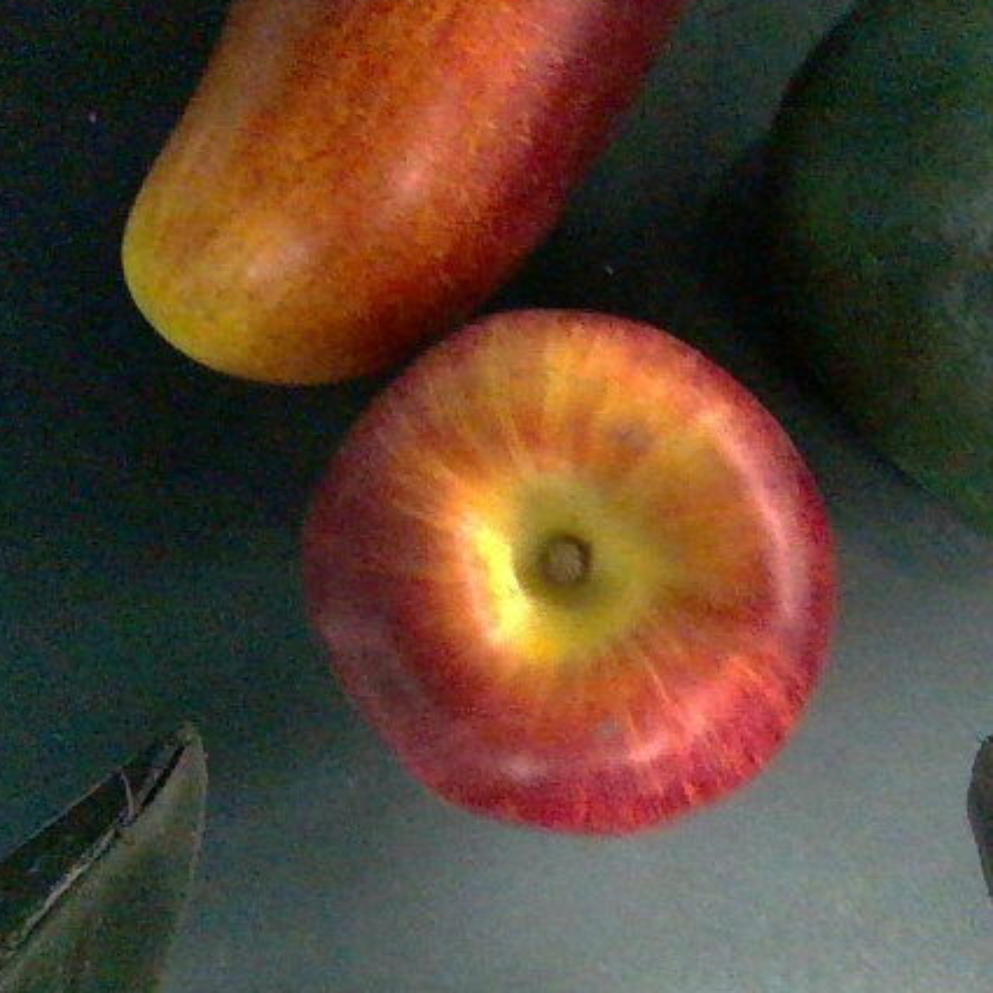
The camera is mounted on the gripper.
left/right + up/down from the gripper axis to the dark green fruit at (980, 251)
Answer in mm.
60 to the right; 41 up
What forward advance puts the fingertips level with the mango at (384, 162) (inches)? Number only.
2.5
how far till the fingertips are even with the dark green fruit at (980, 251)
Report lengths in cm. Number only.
6.3
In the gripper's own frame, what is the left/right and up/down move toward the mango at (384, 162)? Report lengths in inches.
1.0 to the left; 2.1 up
